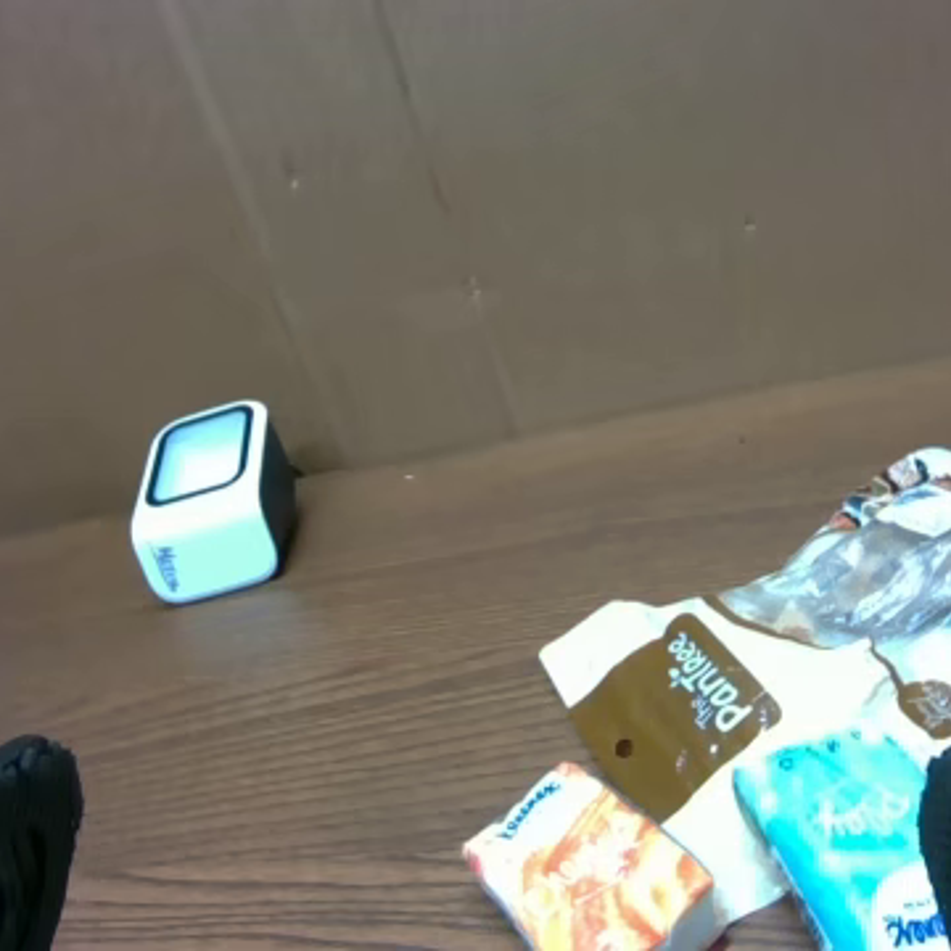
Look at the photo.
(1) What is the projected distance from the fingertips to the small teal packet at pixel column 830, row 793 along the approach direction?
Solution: Ignoring sideways offset, the small teal packet at pixel column 830, row 793 is ahead of the fingertips along the approach axis by 0.118 metres.
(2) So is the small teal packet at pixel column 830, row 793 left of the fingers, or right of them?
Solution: To bring the tool in line with the small teal packet at pixel column 830, row 793, nudge it right.
